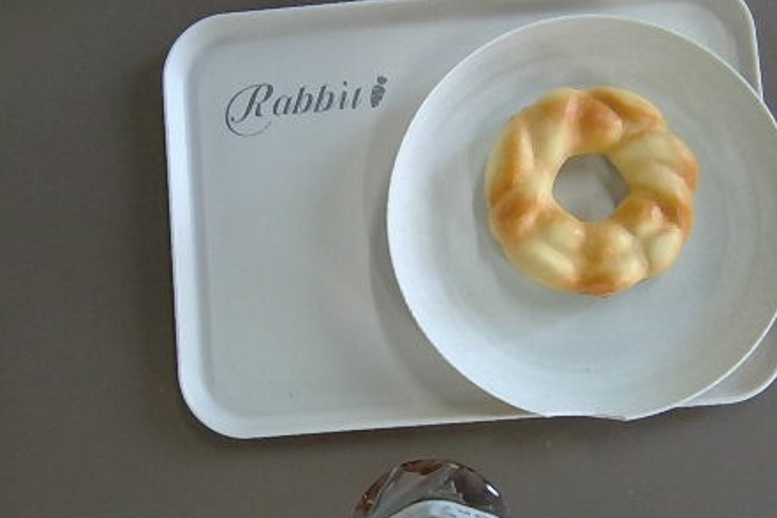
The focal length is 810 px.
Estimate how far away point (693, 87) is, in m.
0.407
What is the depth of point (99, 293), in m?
0.432
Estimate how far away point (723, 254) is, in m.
0.412
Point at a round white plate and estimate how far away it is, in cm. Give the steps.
Pixel: (626, 355)
Edge pixels: (593, 16), (593, 414)
Span in pixels = 414 - 16 = 398 px
Physical span ≈ 19.7 cm
Distance = focal length * physical span / span in pixels = 810 * 19.7 / 398 = 40.1 cm
